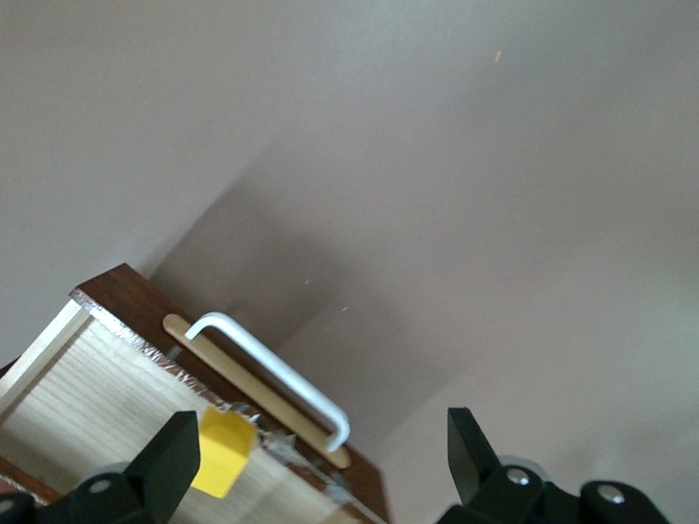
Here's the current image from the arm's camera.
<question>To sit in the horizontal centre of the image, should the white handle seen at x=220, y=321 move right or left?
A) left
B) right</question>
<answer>B) right</answer>
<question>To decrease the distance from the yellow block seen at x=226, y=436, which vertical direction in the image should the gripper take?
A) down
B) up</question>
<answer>A) down</answer>
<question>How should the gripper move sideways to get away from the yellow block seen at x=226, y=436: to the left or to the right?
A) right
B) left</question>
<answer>A) right</answer>
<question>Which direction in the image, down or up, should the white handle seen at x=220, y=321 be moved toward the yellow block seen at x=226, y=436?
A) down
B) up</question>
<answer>A) down</answer>
